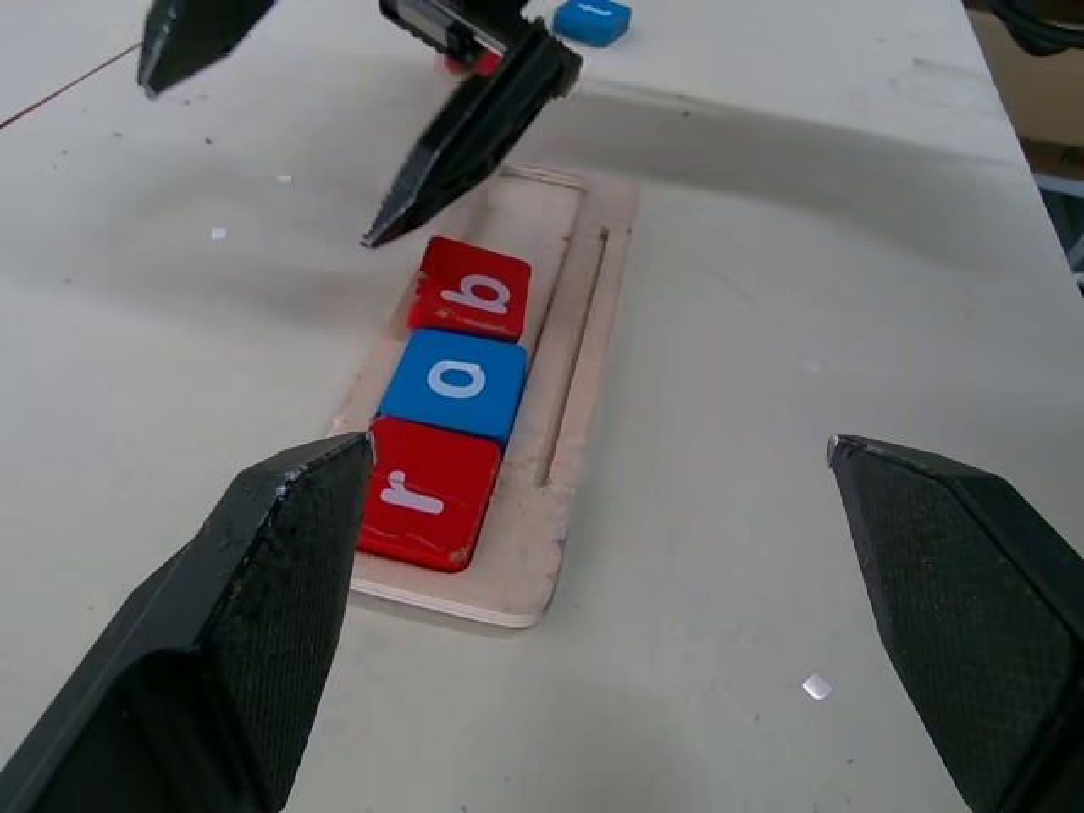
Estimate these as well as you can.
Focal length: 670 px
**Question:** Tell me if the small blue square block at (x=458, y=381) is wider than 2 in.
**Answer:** no

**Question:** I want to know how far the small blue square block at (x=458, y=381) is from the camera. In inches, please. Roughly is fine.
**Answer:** 6 in

